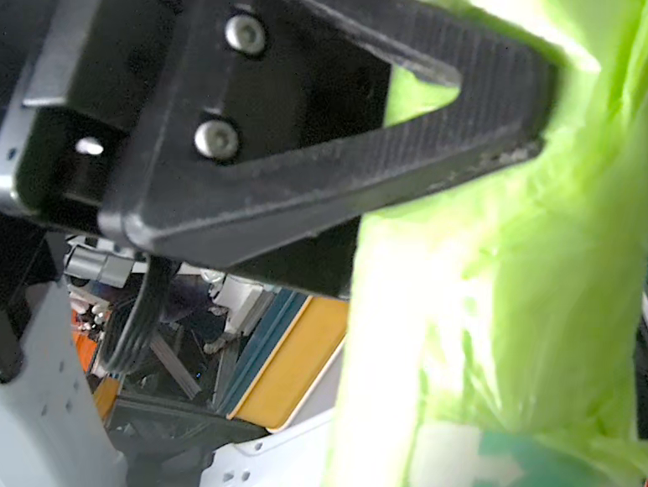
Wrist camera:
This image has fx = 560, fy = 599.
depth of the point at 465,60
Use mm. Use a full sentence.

The depth of the point at 465,60 is 92 mm.

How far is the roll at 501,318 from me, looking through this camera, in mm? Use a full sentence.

In this image, the depth of the roll at 501,318 is roughly 87 mm.

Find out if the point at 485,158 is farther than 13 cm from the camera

no

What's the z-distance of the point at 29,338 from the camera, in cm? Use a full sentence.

From the lens, the point at 29,338 is about 26.8 cm away.

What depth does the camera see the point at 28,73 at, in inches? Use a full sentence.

Measured from the camera, the point at 28,73 is 5.6 in away.

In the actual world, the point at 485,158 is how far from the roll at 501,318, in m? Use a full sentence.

A straight line from the point at 485,158 to the roll at 501,318 would be 0.025 m long.

